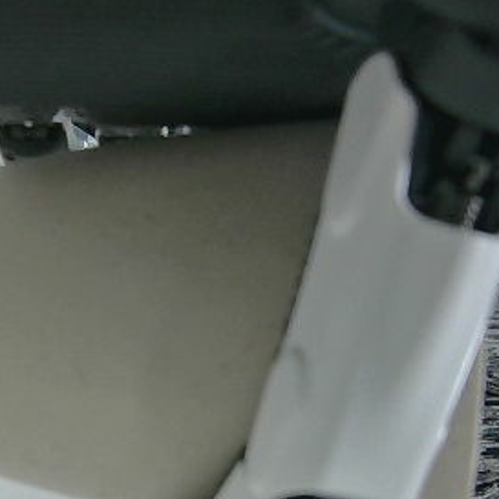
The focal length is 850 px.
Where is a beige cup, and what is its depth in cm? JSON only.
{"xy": [92, 344], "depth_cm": 12.2}
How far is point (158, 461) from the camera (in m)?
0.122
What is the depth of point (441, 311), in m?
0.087
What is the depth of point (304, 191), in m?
0.113
